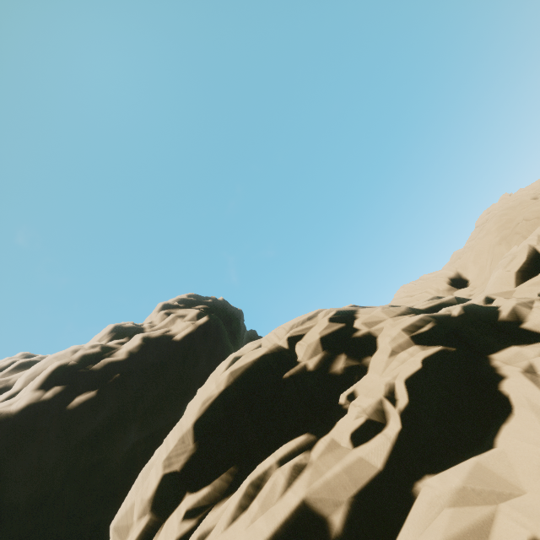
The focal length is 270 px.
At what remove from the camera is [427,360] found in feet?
34.9

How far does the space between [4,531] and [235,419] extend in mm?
19631

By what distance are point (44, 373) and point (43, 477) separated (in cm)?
932

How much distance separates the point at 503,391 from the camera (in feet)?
30.2

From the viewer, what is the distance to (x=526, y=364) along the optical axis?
31.9ft

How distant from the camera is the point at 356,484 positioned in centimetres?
804

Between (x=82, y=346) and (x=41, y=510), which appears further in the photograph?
(x=82, y=346)

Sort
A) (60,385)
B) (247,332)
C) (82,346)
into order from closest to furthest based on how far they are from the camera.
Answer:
(60,385)
(82,346)
(247,332)

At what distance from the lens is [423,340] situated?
11.7 metres

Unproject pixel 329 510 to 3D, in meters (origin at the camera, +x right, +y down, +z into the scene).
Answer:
(1.67, 6.78, 7.60)

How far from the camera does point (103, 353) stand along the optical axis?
28.7m

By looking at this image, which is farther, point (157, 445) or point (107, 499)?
point (157, 445)

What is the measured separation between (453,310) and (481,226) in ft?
68.0

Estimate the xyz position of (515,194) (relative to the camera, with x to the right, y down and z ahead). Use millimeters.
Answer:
(26488, -8133, 29078)

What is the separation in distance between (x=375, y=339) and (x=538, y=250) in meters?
10.5

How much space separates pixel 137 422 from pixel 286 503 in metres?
20.7

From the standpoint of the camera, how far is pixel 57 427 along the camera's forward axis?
70.7 ft

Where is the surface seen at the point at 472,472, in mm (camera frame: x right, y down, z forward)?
(5651, 5675, 7551)

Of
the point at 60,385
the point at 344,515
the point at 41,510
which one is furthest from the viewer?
the point at 60,385

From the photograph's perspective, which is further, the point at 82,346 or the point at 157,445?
the point at 82,346

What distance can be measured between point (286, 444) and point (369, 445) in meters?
2.92

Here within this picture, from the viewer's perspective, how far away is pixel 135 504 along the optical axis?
10.3 metres

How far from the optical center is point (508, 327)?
11.5 meters
